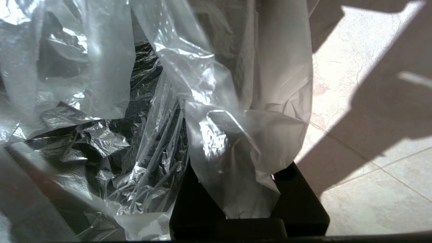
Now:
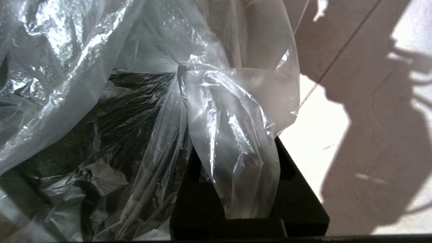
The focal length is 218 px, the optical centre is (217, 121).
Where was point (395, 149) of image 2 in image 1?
[414, 13]
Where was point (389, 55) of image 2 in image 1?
out of view
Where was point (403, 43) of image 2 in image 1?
out of view
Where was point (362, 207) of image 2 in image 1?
[361, 99]
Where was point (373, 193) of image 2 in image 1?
[376, 80]
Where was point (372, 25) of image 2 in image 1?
out of view
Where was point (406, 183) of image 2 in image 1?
[419, 62]
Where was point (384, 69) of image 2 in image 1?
out of view
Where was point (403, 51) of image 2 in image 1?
out of view
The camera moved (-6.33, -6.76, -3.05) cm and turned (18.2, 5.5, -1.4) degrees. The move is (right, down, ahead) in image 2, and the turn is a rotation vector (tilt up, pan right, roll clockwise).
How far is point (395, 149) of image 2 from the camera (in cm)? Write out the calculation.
In image 1: (414, 13)
Lens distortion: small
Corrected for the turn = (414, 13) rotated by (-18.2, -5.5, 1.4) degrees = (366, 98)
Shift in y = 98 - 149 = -51 px
Pixels from centre = 98 - 121 = -23 px
Depth = (focal length * move down - pixels from centre * move ahead) / shift = (218 * (-6.76) - (-23) * (-3.05)) / (-51) = (-1473.68 - 70.15) / (-51) = -1543.83 / (-51) = 30.3 cm
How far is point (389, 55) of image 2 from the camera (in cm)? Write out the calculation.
In image 1: out of view, so can't triangulate
Depth ≈ 25.5 cm
